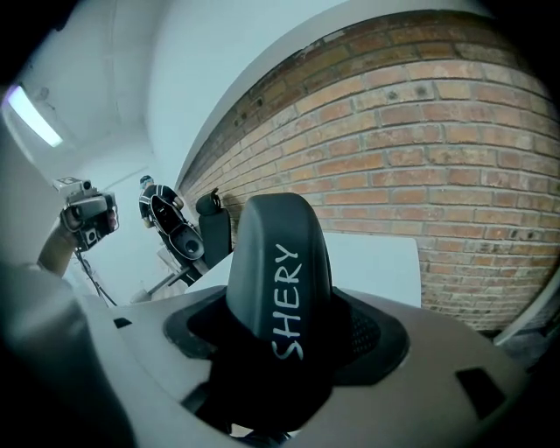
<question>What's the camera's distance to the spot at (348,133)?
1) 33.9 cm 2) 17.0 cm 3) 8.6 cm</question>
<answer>1)</answer>
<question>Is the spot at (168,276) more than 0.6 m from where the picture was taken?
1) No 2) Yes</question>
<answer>2)</answer>
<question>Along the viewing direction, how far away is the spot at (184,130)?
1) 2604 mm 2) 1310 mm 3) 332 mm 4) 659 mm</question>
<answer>4)</answer>
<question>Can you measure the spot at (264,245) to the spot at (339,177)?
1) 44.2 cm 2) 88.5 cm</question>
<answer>1)</answer>
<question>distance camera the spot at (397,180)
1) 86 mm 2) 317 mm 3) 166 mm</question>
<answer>2)</answer>
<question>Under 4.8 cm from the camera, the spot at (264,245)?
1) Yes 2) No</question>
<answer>2)</answer>
